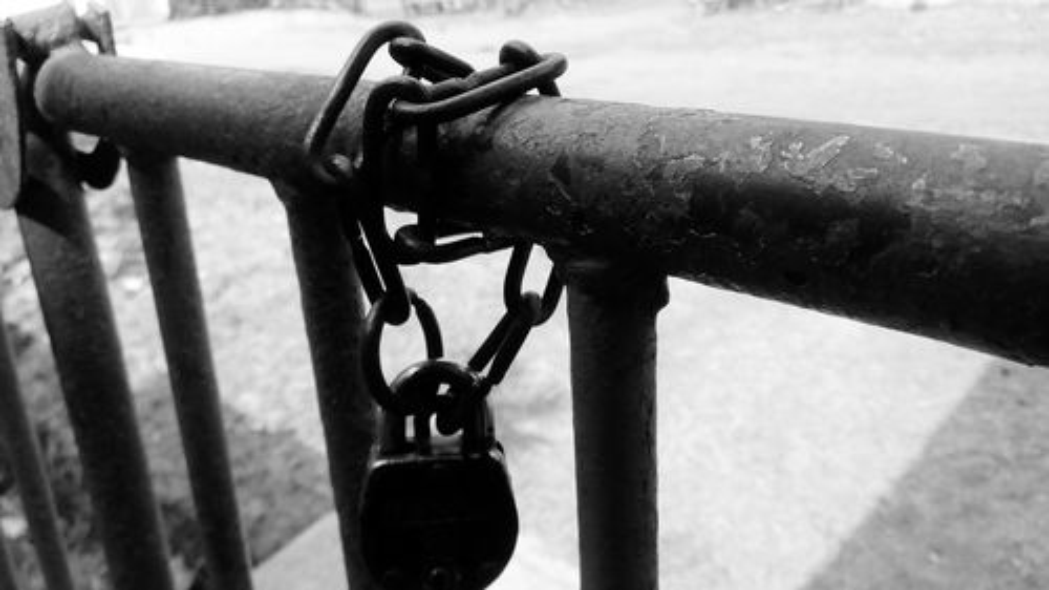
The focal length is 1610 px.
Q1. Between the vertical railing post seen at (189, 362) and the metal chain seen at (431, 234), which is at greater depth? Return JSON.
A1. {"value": "vertical railing post"}

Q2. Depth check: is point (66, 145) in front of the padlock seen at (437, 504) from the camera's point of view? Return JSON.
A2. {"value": false}

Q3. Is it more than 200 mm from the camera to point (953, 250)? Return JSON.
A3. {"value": true}

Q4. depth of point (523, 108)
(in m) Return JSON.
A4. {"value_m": 0.551}

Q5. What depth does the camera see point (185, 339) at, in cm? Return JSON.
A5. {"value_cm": 79.7}

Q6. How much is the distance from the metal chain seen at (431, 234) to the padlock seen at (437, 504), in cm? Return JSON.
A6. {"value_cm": 10.1}

